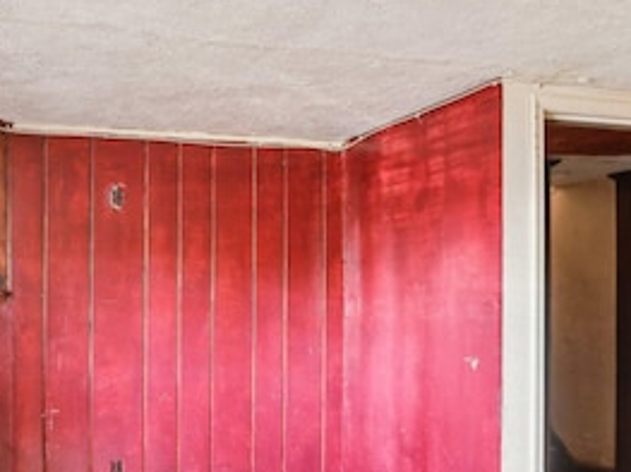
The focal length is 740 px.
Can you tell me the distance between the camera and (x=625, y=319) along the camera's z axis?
578 centimetres

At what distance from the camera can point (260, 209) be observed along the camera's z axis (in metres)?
4.26

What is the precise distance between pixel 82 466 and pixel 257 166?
192cm

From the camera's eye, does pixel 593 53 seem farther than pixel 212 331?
No

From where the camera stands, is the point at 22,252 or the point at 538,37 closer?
the point at 538,37

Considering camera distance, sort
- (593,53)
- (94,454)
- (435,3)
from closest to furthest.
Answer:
(435,3)
(593,53)
(94,454)

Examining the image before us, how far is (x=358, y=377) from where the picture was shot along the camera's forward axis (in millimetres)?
4224

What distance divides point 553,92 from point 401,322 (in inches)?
48.1

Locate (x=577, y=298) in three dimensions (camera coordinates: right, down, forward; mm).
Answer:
(1922, 513, 6180)

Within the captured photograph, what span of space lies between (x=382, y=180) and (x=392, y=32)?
1.43 m

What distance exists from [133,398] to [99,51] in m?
1.91

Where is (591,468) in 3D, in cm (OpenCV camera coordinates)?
(198, 175, 586)

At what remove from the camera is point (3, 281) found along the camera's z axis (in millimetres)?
3571

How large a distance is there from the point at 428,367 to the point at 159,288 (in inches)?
56.7

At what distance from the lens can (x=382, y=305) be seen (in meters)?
4.05

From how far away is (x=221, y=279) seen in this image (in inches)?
162

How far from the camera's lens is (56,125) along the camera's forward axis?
3727 mm

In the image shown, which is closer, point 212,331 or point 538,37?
point 538,37

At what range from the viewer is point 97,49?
2.71 metres

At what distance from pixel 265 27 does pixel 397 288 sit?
1743 mm

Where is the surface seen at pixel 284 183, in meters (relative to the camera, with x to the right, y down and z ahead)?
(-0.20, -0.29, 4.34)

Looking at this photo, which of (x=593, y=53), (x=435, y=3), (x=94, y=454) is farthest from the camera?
(x=94, y=454)

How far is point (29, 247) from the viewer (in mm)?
3656
